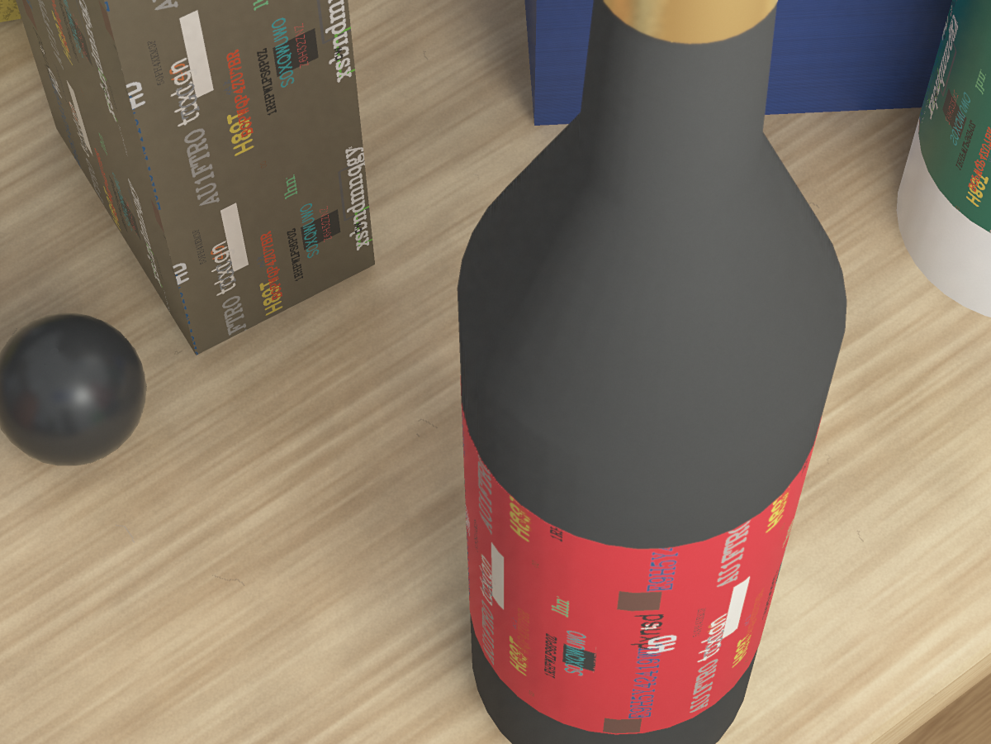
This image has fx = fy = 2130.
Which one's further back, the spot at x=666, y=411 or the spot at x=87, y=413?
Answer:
spot at x=87, y=413
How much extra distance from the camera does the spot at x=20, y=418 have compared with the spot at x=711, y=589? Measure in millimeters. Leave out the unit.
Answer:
122
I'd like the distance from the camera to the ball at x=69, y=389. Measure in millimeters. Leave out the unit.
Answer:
572
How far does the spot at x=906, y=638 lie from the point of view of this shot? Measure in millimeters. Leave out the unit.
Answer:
579
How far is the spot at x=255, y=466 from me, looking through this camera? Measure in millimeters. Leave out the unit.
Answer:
605
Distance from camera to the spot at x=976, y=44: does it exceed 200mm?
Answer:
yes
